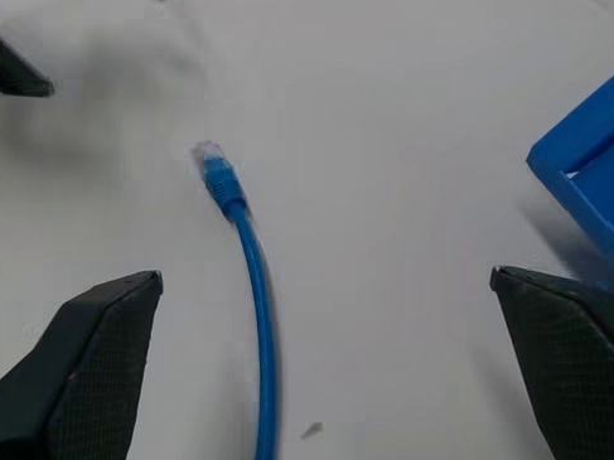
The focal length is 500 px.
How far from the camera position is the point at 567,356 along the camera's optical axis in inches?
3.08

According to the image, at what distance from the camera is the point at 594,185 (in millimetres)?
144

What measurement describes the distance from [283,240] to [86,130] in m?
0.120

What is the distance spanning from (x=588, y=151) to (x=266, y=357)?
0.366 ft

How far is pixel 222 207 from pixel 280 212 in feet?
0.075

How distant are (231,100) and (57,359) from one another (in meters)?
0.199

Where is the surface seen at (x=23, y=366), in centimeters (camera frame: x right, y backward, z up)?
(-3.8, -6.3, -1.8)

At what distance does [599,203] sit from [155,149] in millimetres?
174

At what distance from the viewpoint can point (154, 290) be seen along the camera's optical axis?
9.7 cm

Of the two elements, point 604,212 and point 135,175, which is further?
point 135,175

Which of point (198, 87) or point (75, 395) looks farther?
point (198, 87)

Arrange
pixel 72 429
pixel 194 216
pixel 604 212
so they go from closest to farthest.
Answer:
pixel 72 429, pixel 604 212, pixel 194 216

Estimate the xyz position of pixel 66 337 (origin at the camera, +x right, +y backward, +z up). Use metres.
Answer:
(-0.034, -0.068, -0.015)

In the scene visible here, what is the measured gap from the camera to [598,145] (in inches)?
5.68

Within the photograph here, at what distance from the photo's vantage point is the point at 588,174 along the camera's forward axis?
14.6cm

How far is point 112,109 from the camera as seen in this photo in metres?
0.242

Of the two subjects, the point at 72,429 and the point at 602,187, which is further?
the point at 602,187

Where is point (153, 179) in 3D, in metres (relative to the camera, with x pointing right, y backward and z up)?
(-0.066, -0.212, 0.022)

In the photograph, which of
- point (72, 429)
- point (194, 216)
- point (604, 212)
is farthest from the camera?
point (194, 216)

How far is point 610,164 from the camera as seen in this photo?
0.471 feet

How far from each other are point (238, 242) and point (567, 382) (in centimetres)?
13.0

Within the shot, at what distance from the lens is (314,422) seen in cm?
14.3

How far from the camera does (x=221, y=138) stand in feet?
0.744
